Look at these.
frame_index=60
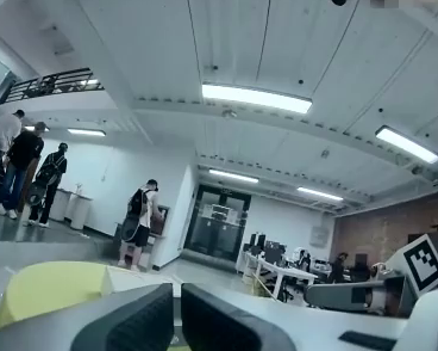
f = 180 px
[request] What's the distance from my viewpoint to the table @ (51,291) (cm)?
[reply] 28 cm
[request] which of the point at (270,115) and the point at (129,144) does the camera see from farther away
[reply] The point at (129,144)
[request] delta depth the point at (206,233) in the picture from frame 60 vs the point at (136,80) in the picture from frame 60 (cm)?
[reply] 261 cm
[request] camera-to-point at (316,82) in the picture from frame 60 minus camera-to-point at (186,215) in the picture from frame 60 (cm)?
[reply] -267 cm
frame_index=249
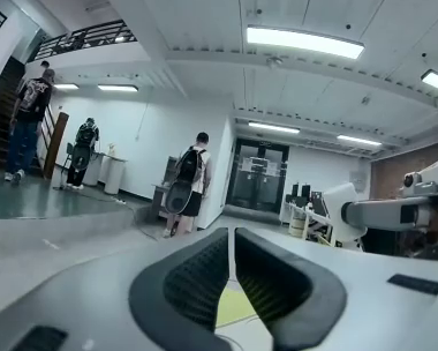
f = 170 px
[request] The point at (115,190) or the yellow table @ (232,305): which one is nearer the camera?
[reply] The yellow table @ (232,305)
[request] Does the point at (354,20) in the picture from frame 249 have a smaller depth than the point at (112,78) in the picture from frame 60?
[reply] Yes
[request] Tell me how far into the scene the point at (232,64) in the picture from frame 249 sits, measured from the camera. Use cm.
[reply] 217 cm
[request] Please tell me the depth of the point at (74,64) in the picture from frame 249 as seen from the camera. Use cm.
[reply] 277 cm
